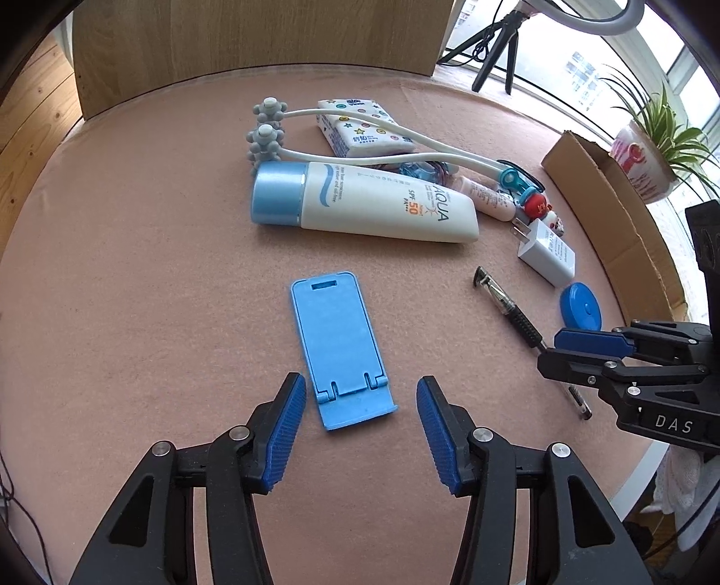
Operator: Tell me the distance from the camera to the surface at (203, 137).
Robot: The surface at (203, 137) sits about 7.1 inches away.
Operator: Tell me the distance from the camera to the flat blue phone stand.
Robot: I'd estimate 5.3 inches.
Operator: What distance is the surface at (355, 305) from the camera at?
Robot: I'd say 5.6 inches.
